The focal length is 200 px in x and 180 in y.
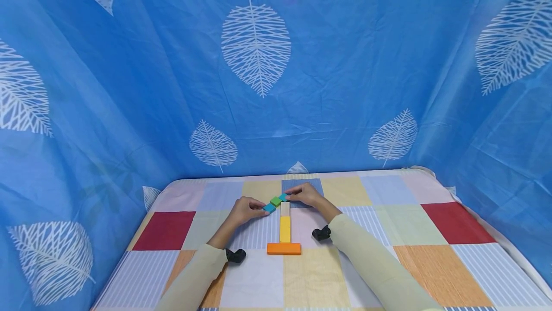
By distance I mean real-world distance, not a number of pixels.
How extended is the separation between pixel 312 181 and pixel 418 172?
38.8cm

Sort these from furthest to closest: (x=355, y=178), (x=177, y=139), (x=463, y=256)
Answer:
(x=355, y=178)
(x=177, y=139)
(x=463, y=256)

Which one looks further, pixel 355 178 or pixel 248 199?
pixel 355 178

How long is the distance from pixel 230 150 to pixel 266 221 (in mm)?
297

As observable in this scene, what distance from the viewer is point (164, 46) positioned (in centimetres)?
48.1

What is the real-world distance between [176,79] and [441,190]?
889 millimetres

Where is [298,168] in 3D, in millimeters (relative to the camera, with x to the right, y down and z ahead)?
(96, 58, 798)

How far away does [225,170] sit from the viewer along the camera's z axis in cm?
80.0

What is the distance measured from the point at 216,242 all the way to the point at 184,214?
234 millimetres

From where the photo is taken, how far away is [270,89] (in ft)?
1.844

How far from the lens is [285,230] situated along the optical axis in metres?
0.578

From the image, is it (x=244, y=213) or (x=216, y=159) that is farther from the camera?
(x=216, y=159)

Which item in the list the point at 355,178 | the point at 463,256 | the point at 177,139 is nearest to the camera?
the point at 463,256

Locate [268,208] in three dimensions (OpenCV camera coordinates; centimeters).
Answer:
(-1.8, 19.0, 65.0)

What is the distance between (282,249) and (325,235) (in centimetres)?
12.3

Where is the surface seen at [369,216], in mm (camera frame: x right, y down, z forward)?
(291, 204, 613)

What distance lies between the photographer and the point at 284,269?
50.6 cm

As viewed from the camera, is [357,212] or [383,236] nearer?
[383,236]

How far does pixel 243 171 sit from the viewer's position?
2.645ft

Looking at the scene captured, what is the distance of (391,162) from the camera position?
30.15 inches

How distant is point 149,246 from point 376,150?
800 mm

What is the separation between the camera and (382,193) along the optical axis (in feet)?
2.225

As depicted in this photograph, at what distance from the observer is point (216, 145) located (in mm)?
703
